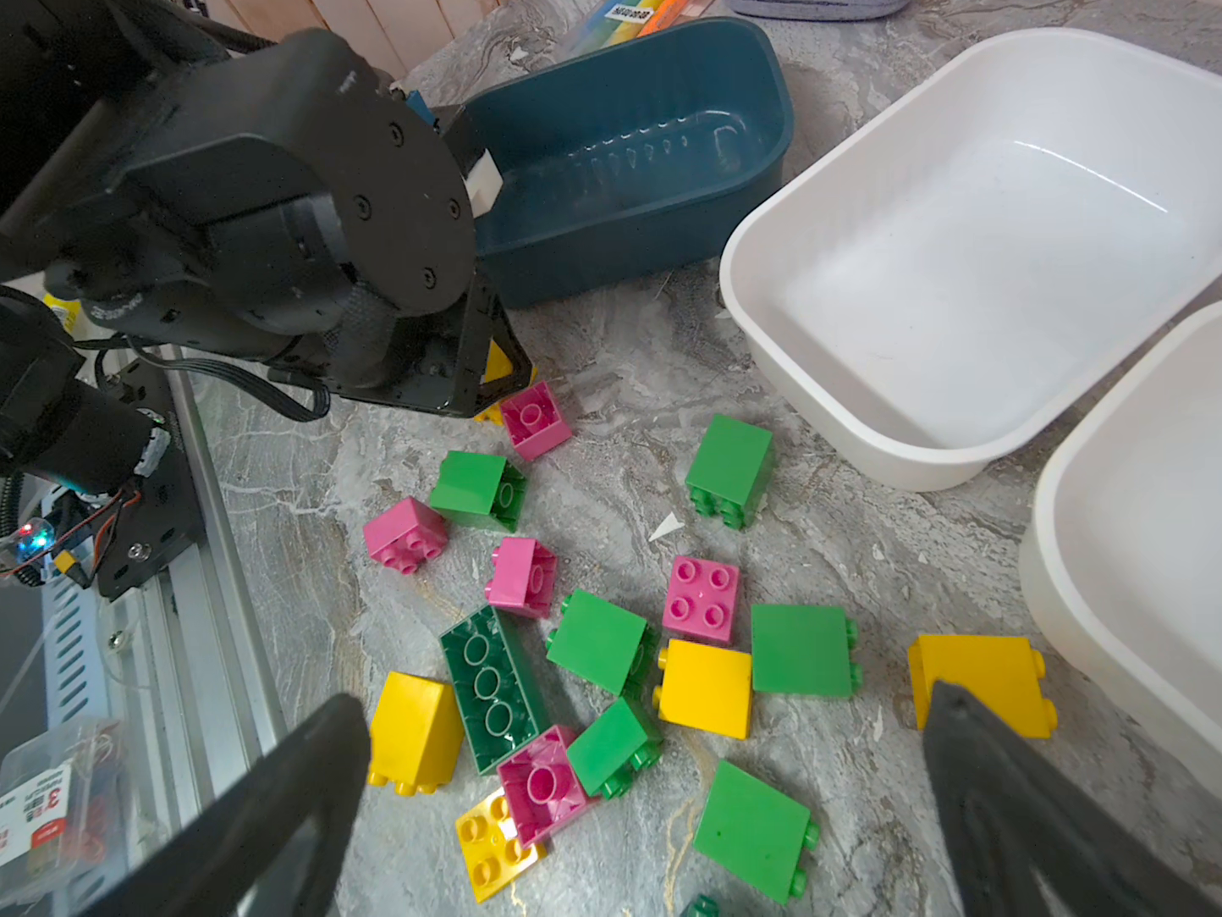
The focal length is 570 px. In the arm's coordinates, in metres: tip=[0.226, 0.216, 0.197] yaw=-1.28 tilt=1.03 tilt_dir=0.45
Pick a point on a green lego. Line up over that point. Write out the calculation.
Green lego: pixel (753, 834)
Spot straight below the gripper: (739, 748)
Gap right in the image ≈ 0.004 m
Gap up in the image ≈ -0.027 m
Image right, in the arm's axes = (cos(yaw), sin(yaw)) = (cos(-1.28), sin(-1.28)) = (0.287, -0.958)
Image up, in the arm's axes = (-sin(yaw), cos(yaw)) = (0.958, 0.287)
Move = gap right × image right + gap up × image up = 0.004 × (0.287, -0.958) + (-0.027) × (0.958, 0.287) = (-0.025, -0.012) m
Target = tip + move = (0.226, 0.216) + (-0.025, -0.012) = (0.201, 0.204) m
Length of the move = √((-0.025)² + (-0.012)²) = 0.028 m
Already lined up (within 0.02 m)? 0.028 ≥ 0.02, so no
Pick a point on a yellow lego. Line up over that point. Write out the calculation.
Yellow lego: pixel (702, 699)
Spot straight below the gripper: (739, 748)
Gap right in the image ≈ -0.013 m
Gap up in the image ≈ 0.017 m
Image right, in the arm's axes = (cos(yaw), sin(yaw)) = (cos(-1.28), sin(-1.28)) = (0.287, -0.958)
Image up, in the arm's axes = (-sin(yaw), cos(yaw)) = (0.958, 0.287)
Move = gap right × image right + gap up × image up = -0.013 × (0.287, -0.958) + 0.017 × (0.958, 0.287) = (0.013, 0.017) m
Target = tip + move = (0.226, 0.216) + (0.013, 0.017) = (0.239, 0.233) m
Length of the move = √(0.013² + 0.017²) = 0.021 m
Already lined up (within 0.02 m)? 0.021 ≥ 0.02, so no
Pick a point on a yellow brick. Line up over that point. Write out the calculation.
Yellow brick: pixel (415, 720)
Spot straight below the gripper: (739, 748)
Gap right in the image ≈ -0.143 m
Gap up in the image ≈ 0.011 m
Image right, in the arm's axes = (cos(yaw), sin(yaw)) = (cos(-1.28), sin(-1.28)) = (0.287, -0.958)
Image up, in the arm's axes = (-sin(yaw), cos(yaw)) = (0.958, 0.287)
Move = gap right × image right + gap up × image up = -0.143 × (0.287, -0.958) + 0.011 × (0.958, 0.287) = (-0.031, 0.140) m
Target = tip + move = (0.226, 0.216) + (-0.031, 0.140) = (0.195, 0.356) m
Length of the move = √((-0.031)² + 0.140²) = 0.143 m
Already lined up (within 0.02 m)? 0.143 ≥ 0.02, so no
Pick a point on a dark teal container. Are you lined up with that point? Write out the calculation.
Dark teal container: pixel (640, 139)
Spot straight below the gripper: (739, 748)
Gap right in the image ≈ -0.039 m
Gap up in the image ≈ 0.390 m
Image right, in the arm's axes = (cos(yaw), sin(yaw)) = (cos(-1.28), sin(-1.28)) = (0.287, -0.958)
Image up, in the arm's axes = (-sin(yaw), cos(yaw)) = (0.958, 0.287)
Move = gap right × image right + gap up × image up = -0.039 × (0.287, -0.958) + 0.390 × (0.958, 0.287) = (0.362, 0.149) m
Target = tip + move = (0.226, 0.216) + (0.362, 0.149) = (0.588, 0.365) m
Length of the move = √(0.362² + 0.149²) = 0.391 m
Lined up (within 0.02 m)? 0.391 ≥ 0.02, so no
